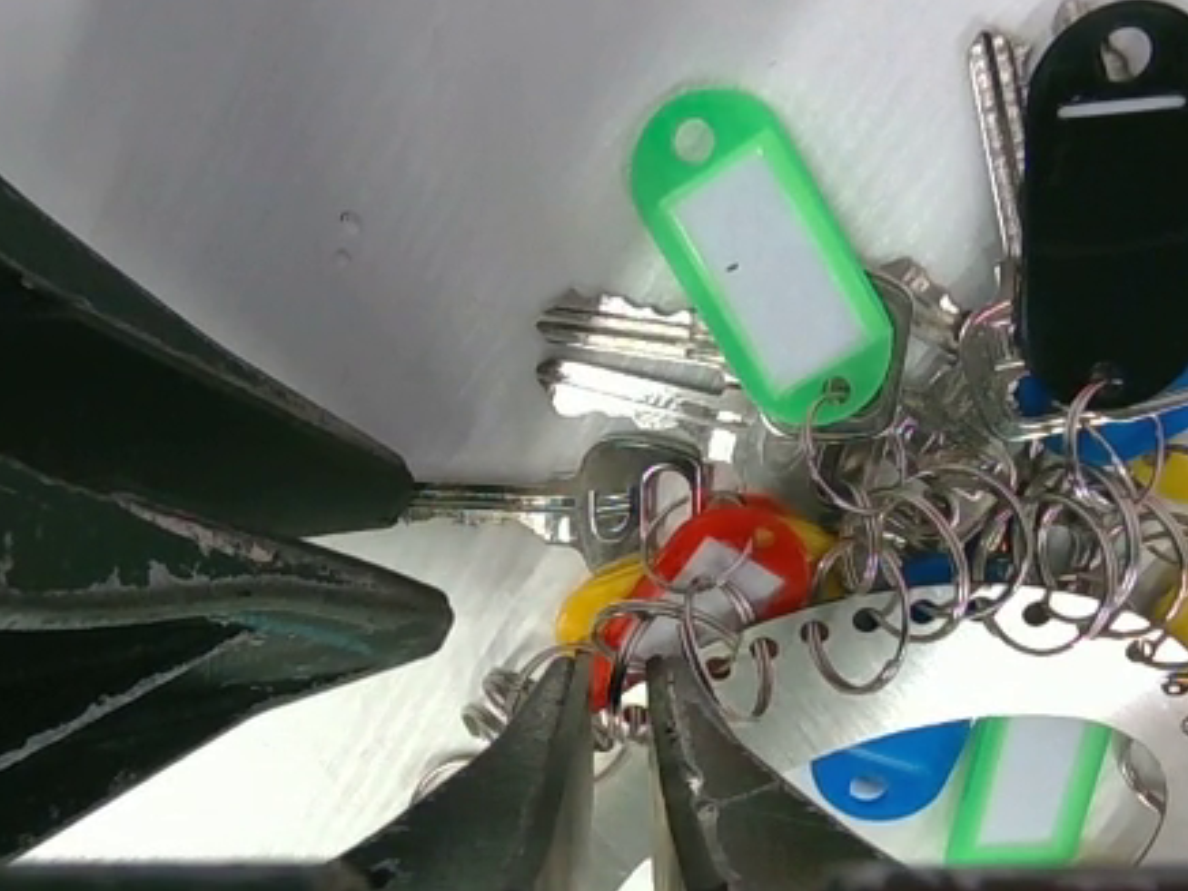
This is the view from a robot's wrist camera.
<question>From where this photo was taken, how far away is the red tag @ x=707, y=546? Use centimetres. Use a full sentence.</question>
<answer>In this image, the depth of the red tag @ x=707, y=546 is roughly 15.9 cm.</answer>
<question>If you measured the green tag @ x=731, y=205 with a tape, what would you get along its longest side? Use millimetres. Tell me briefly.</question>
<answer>Tip to tip, the green tag @ x=731, y=205 measures about 49 mm.</answer>
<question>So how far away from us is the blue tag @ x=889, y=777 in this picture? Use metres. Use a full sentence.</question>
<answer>From the lens, the blue tag @ x=889, y=777 is about 0.174 m away.</answer>
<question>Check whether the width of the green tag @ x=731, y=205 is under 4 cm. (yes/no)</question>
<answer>Yes</answer>
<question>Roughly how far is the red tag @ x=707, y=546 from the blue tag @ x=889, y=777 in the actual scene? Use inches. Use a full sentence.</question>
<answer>The actual distance between the red tag @ x=707, y=546 and the blue tag @ x=889, y=777 is close to 2.0 in.</answer>
